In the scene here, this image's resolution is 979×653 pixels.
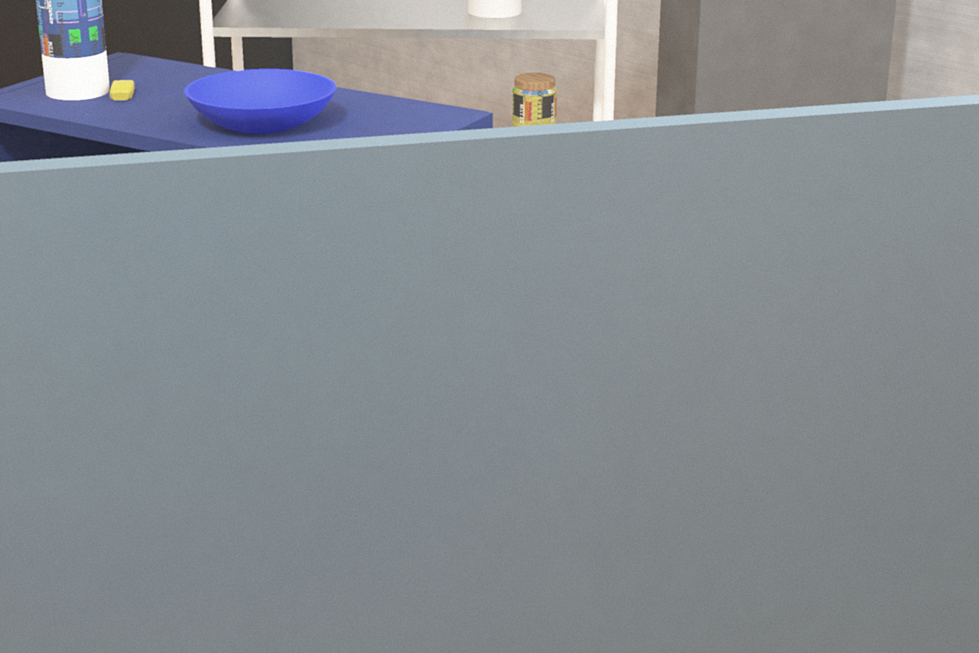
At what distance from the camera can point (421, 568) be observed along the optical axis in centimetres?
109.3

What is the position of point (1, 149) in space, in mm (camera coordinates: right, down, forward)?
(-474, -172, 1578)

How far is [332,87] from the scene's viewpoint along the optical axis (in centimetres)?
146.8

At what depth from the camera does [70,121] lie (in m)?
1.480

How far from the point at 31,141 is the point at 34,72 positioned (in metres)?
3.389

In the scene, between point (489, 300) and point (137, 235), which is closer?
point (137, 235)

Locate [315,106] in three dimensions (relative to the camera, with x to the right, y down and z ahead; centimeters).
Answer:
(-15.3, -19.4, 142.9)

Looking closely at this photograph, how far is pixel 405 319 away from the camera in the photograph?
1.018 meters

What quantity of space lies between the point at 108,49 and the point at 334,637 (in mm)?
4167

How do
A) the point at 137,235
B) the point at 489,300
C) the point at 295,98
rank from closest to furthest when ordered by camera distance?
the point at 137,235
the point at 489,300
the point at 295,98

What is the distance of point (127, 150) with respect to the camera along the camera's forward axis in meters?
1.738

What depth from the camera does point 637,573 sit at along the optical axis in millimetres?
1139

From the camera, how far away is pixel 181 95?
156.0cm

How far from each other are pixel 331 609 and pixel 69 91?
0.681 meters

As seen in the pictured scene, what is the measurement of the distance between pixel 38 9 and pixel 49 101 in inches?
3.38

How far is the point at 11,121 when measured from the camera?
151.7 cm

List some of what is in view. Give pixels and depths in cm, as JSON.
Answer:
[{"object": "bowl", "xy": [261, 95], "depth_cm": 151.4}]

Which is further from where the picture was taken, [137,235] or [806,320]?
[806,320]
